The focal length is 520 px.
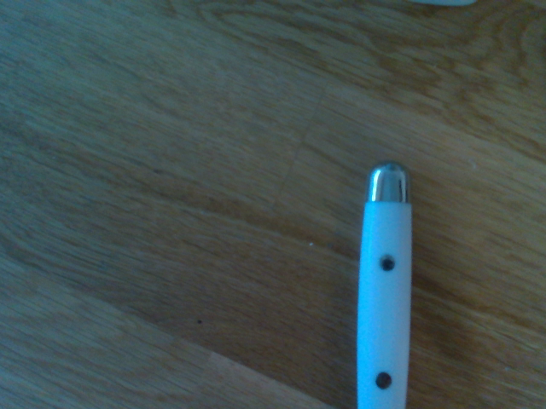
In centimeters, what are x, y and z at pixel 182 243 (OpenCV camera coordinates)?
(-3.2, 1.5, 17.9)

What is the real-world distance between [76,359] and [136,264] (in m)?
0.037

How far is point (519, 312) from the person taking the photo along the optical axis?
168 millimetres

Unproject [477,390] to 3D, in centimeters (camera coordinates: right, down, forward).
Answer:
(6.5, 6.1, 16.6)

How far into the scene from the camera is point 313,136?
0.180 meters

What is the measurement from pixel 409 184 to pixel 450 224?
20 mm

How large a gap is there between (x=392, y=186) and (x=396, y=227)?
13mm

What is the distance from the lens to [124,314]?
17.8cm

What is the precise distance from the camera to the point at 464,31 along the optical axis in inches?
7.06

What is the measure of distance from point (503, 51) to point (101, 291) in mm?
160

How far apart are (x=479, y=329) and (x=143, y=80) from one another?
142mm

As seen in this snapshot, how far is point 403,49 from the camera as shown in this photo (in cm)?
18.0

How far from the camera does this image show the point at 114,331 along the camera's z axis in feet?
0.582

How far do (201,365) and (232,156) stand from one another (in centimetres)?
7.2

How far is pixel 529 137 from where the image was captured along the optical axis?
0.571 ft

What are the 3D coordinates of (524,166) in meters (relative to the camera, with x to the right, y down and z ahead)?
(0.083, -0.011, 0.173)

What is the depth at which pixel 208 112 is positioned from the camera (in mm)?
183

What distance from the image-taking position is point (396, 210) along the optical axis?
16.2 centimetres
